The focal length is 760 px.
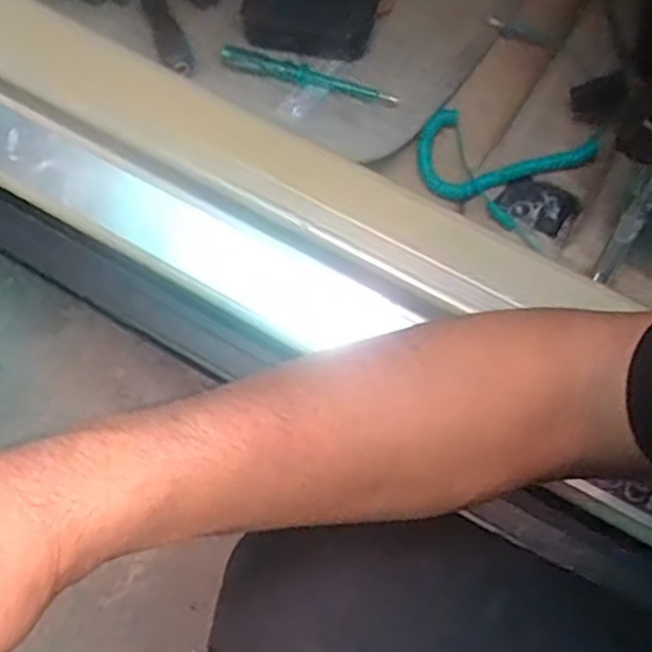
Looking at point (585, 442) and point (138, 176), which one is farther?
point (138, 176)

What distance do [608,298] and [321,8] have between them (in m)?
0.33

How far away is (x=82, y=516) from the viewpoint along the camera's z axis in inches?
9.25

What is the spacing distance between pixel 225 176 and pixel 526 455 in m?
0.24

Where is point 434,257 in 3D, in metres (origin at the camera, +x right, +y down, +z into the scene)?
(0.061, -0.039, 0.428)

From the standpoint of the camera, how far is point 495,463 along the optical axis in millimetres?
323

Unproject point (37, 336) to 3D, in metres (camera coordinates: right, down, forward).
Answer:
(-0.311, 0.011, 0.823)

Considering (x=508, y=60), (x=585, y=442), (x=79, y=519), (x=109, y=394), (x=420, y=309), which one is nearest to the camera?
(x=79, y=519)

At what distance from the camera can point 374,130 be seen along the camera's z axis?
58.2 centimetres

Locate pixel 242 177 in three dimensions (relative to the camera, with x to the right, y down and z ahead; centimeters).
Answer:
(-4.9, -8.7, 44.6)

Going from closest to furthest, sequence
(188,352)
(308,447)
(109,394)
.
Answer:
(308,447), (188,352), (109,394)

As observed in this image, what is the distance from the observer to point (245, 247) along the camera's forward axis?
0.47 metres

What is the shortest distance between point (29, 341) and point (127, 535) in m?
0.63

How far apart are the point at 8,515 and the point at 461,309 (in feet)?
0.89

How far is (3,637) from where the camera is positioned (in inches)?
8.55

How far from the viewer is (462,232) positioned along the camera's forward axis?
43.8cm

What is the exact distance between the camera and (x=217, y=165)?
45.0 centimetres

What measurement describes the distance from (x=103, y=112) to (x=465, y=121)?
0.28 meters

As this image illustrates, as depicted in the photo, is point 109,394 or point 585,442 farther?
point 109,394

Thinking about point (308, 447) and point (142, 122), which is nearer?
point (308, 447)

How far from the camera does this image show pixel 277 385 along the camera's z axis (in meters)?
0.29

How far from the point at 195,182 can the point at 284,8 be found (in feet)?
0.72

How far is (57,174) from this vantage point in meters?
0.49
